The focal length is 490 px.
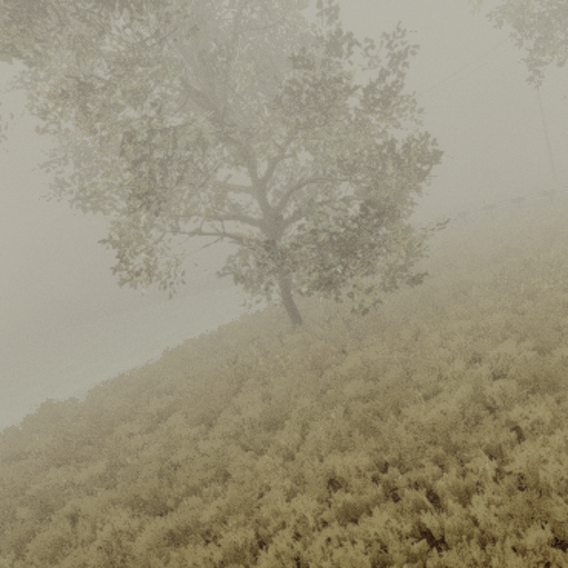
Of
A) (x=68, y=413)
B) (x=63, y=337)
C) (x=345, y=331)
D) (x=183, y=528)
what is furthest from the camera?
(x=63, y=337)

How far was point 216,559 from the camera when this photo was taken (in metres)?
5.85

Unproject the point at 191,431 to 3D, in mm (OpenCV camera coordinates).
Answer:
(-1893, 3187, 10635)

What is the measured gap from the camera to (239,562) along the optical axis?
6.10 m

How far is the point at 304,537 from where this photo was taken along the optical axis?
6114mm

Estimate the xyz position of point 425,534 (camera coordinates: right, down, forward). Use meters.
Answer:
(1.71, 3.04, 5.48)

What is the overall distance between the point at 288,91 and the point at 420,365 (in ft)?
24.2

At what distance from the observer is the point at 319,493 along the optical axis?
6.68 m

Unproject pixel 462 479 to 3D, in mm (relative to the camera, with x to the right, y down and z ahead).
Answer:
(2221, 2442, 5648)

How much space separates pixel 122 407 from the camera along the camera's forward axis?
578 inches

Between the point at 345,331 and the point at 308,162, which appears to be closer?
the point at 345,331

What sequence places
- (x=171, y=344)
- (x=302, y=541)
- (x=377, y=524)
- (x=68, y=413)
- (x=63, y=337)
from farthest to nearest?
(x=63, y=337) → (x=171, y=344) → (x=68, y=413) → (x=302, y=541) → (x=377, y=524)

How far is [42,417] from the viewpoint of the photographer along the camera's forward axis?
18.2m

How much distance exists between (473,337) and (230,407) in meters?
6.05

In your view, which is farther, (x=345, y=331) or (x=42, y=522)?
(x=345, y=331)

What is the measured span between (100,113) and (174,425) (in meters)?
7.22

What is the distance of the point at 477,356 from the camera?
10075mm

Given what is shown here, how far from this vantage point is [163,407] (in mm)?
13841

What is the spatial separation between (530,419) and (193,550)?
186 inches

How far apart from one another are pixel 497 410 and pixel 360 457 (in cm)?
237

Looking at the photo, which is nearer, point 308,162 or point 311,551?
point 311,551
